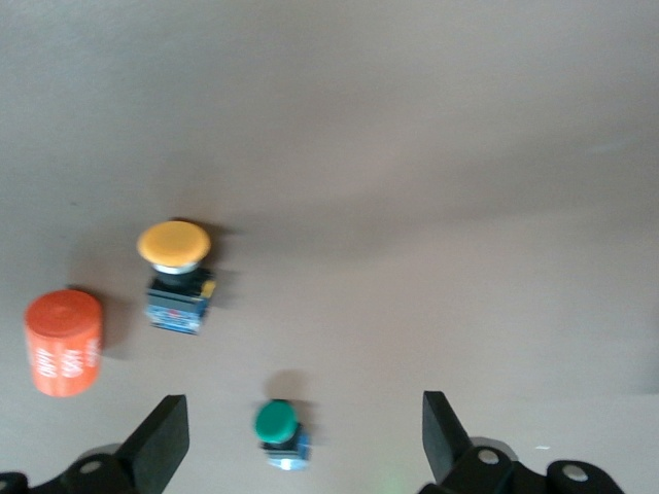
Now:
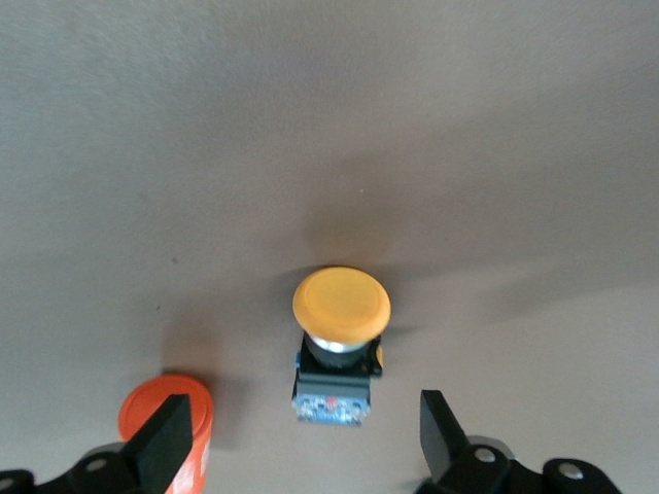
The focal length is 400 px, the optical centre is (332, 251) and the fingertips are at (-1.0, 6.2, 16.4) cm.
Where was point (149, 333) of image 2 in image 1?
[57, 256]
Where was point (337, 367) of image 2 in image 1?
[172, 287]
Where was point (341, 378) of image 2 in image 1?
[176, 295]
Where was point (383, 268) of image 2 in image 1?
[213, 225]
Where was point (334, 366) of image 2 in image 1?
[170, 285]
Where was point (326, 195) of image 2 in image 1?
[170, 171]
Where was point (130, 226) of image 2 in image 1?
[43, 177]
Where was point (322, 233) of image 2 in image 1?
[171, 196]
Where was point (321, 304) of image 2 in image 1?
[157, 239]
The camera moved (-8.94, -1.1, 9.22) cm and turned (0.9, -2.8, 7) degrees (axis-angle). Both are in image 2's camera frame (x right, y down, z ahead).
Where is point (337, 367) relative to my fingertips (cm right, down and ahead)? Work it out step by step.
Match in image 1: (172, 287)
Lens distortion: small
Corrected for the turn = (172, 287) rotated by (-0.9, 2.8, -7) degrees = (200, 310)
Shift in x = 200 - 337 = -137 px
Pixels from centre = 200 - 332 = -132 px
Depth = (focal length * move right - pixels from centre * move ahead) / shift = (400 * (-8.94) - (-132) * 9.22) / (-137) = (-3576 - (-1217.04)) / (-137) = -2358.96 / (-137) = 17.2 cm
Right of the camera = (x - centre x) * depth / focal length = (337 - 332) * 17.2 / 400 = 0.2 cm
Down from the camera = (y - centre y) * depth / focal length = (367 - 251) * 17.2 / 400 = 5.0 cm
Offset = (right, down, depth) - fingertips = (0.2, 5.0, 17.2) - (-1.0, 6.2, 16.4) = (1.2, -1.2, 0.8) cm
Would closing now pinch that exact spot? maybe
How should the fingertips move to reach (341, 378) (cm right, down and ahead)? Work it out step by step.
Match in image 1: (176, 295)
Lens distortion: small
Corrected for the turn = (176, 295) rotated by (-0.9, 2.8, -7) degrees = (205, 318)
Shift in x = 205 - 341 = -136 px
Pixels from centre = 205 - 332 = -127 px
Depth = (focal length * move right - pixels from centre * move ahead) / shift = (400 * (-8.94) - (-127) * 9.22) / (-136) = (-3576 - (-1170.94)) / (-136) = -2405.06 / (-136) = 17.7 cm
Right of the camera = (x - centre x) * depth / focal length = (341 - 332) * 17.7 / 400 = 0.4 cm
Down from the camera = (y - centre y) * depth / focal length = (378 - 251) * 17.7 / 400 = 5.6 cm
Offset = (right, down, depth) - fingertips = (0.4, 5.6, 17.7) - (-1.0, 6.2, 16.4) = (1.4, -0.6, 1.3) cm
Would closing now pinch that exact spot? maybe
